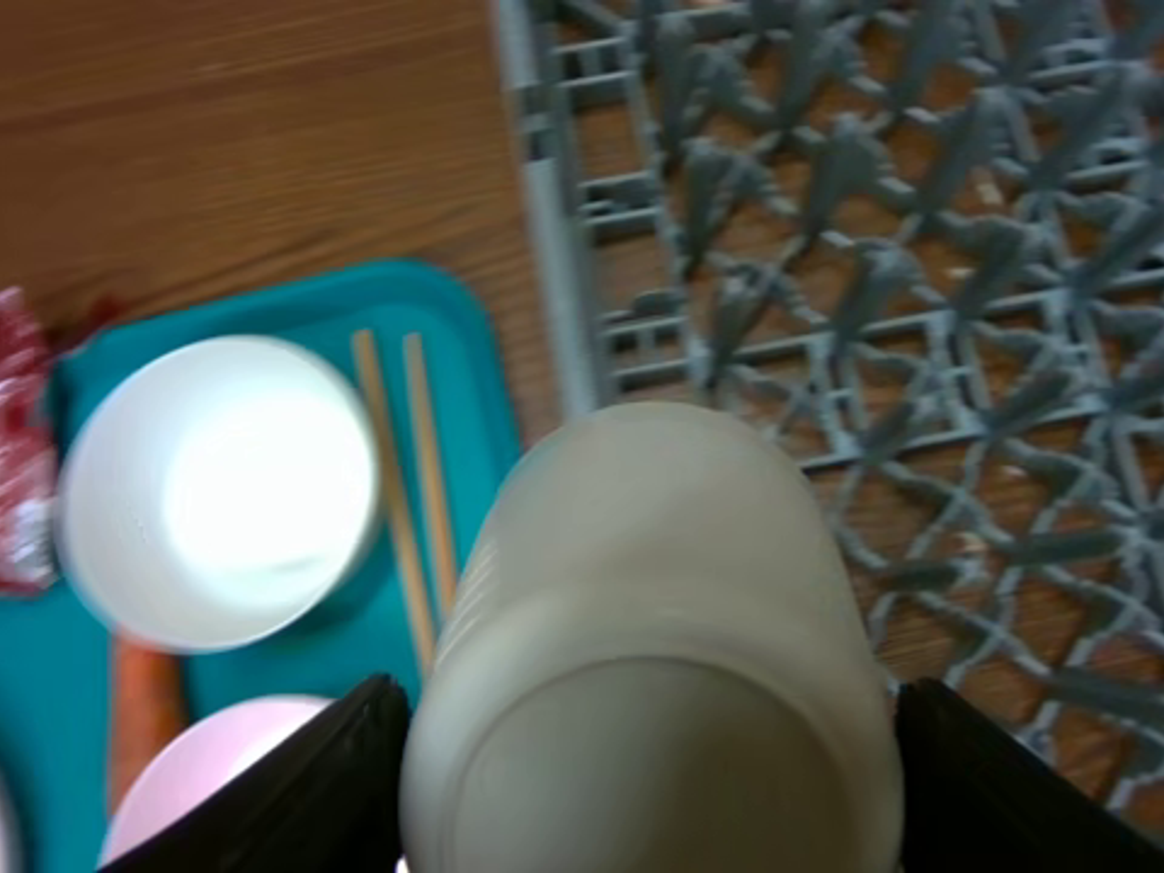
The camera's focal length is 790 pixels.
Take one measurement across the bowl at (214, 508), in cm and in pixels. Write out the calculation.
True size ≈ 12.3 cm
Edges: (76, 588), (358, 400)
Apparent size = √((358 − 76)² + (588 − 400)²) = 339 px
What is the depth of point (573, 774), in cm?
8.4
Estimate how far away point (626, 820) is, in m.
0.084
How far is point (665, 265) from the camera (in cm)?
35.2
